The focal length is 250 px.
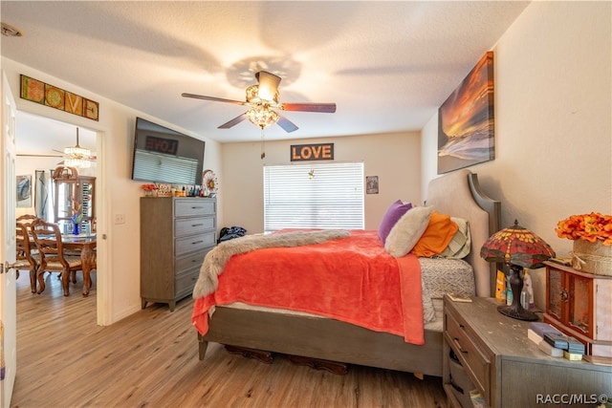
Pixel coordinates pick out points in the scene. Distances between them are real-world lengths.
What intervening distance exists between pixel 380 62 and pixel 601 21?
4.06 ft

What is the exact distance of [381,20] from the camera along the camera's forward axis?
1.58 meters

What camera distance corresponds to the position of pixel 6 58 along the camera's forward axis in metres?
1.97

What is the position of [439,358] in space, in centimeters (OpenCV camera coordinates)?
(87, 101, 165)

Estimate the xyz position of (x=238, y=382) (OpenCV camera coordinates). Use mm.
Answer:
(-496, 1315, 1855)

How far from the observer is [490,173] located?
2018 millimetres

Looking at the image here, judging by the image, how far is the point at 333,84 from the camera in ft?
8.02

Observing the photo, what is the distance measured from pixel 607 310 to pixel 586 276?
0.38ft

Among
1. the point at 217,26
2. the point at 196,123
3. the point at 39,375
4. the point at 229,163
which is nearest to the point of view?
the point at 217,26

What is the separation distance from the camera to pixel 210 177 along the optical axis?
4.61 m

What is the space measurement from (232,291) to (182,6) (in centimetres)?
193

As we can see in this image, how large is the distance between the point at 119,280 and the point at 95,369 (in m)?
1.10

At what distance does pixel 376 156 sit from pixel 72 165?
216 inches

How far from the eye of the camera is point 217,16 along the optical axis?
1.55 meters

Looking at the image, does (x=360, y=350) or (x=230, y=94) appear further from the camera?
(x=230, y=94)

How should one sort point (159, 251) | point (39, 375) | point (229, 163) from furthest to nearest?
1. point (229, 163)
2. point (159, 251)
3. point (39, 375)

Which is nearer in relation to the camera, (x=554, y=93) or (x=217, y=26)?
(x=554, y=93)

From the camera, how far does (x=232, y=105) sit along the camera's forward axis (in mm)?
2951

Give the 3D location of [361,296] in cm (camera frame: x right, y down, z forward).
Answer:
(39, 65, 176)

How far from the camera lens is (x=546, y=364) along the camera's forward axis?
0.91m

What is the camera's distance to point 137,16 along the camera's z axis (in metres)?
1.55

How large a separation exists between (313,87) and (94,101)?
90.7 inches
